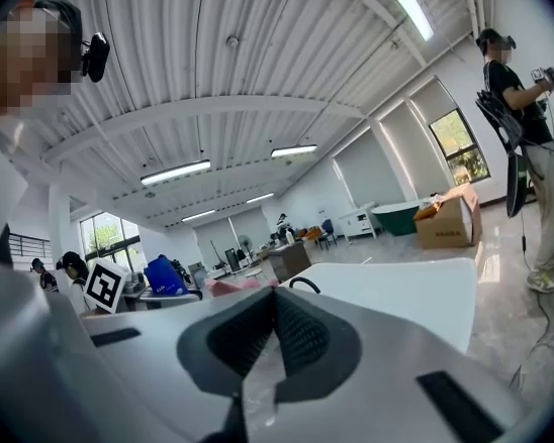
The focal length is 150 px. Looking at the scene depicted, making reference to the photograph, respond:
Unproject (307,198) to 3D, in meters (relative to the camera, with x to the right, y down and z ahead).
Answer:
(1.176, -0.880, 5.677)

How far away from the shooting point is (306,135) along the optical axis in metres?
3.269

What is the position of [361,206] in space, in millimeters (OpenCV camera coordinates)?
(2429, -413, 4038)

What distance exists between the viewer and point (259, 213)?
18.879ft

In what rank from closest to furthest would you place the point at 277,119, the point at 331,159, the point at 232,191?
1. the point at 277,119
2. the point at 331,159
3. the point at 232,191

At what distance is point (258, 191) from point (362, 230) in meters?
3.614

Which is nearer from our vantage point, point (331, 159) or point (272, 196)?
point (331, 159)

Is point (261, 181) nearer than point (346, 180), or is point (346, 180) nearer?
point (346, 180)

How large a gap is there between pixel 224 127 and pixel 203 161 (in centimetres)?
66.4

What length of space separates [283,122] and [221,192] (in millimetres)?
2948

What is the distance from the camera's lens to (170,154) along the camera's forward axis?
84.33 inches

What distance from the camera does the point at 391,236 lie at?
2888 millimetres

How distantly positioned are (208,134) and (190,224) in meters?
4.136

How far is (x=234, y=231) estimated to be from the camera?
559.2 cm

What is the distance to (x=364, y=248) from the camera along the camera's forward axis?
10.015ft

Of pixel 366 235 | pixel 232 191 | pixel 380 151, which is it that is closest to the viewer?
pixel 380 151

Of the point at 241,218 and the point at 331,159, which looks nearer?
the point at 331,159

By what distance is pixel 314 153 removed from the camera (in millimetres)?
4394

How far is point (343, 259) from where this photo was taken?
9.902ft

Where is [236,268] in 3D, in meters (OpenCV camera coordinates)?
(-1.539, 1.805, 5.575)

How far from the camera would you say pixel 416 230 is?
2373 millimetres

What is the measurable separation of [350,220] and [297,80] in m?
3.435

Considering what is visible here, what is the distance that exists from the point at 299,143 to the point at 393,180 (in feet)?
8.166
